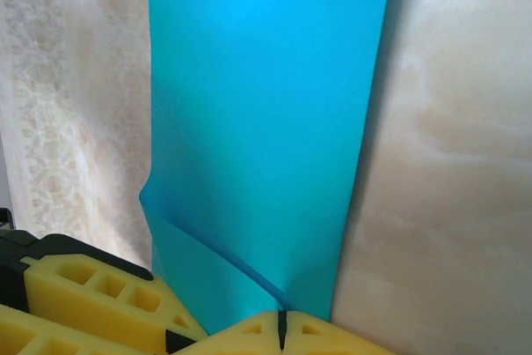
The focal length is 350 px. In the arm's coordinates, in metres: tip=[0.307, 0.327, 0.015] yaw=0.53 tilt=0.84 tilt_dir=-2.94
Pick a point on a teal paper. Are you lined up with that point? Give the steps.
Teal paper: at (262, 68)
Where the gripper would land if lowered straight down: (293, 324)
Offset right in the picture ≈ -0.009 m
Offset up in the picture ≈ 0.068 m
Picture right, in the arm's axes = (cos(yaw), sin(yaw)) = (cos(0.53), sin(0.53)) = (0.863, 0.506)
Picture up, in the arm's axes = (-sin(yaw), cos(yaw)) = (-0.506, 0.863)
Move = offset right × picture right + offset up × picture up = -0.009 × (0.863, 0.506) + 0.068 × (-0.506, 0.863) = (-0.042, 0.054) m
New position = tip + move = (0.307, 0.327) + (-0.042, 0.054) = (0.265, 0.381) m
Distance to move = √((-0.042)² + 0.054²) = 0.068 m
Lined up (within 0.02 m)? 0.068 ≥ 0.02, so no
